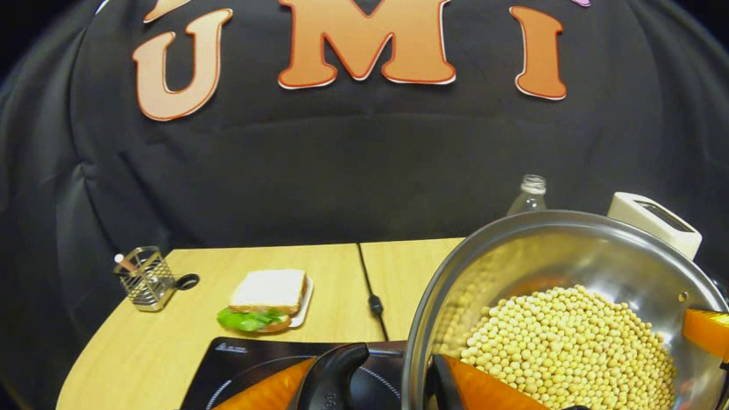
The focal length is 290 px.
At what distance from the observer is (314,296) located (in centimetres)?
45.1

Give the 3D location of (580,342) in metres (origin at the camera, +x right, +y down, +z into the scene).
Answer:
(0.166, 0.114, 0.140)

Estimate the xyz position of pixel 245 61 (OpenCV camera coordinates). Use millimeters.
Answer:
(-253, -357, 490)

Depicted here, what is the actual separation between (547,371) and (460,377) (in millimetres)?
98

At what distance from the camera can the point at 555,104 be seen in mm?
513

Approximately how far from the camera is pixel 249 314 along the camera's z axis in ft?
1.17

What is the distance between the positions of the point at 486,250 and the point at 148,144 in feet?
2.57

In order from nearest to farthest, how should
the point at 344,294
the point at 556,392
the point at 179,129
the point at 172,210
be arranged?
the point at 556,392
the point at 344,294
the point at 179,129
the point at 172,210

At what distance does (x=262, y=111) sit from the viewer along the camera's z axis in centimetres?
54.6

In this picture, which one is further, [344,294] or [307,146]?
[307,146]

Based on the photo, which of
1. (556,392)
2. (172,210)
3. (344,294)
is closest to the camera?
(556,392)

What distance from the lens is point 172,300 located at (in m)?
0.43

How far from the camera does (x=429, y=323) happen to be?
119mm

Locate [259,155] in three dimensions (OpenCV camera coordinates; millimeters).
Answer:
(-234, -130, 592)

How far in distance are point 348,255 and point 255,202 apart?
27.3 centimetres

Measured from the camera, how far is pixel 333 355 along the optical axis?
121mm

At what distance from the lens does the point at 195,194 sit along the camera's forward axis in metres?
0.63

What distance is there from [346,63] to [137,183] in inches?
26.13

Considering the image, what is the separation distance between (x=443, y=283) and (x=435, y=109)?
50.4 cm

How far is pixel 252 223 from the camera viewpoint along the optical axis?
2.212 ft

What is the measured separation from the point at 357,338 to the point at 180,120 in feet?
2.12

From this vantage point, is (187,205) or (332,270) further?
(187,205)

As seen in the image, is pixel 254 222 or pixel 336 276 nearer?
pixel 336 276
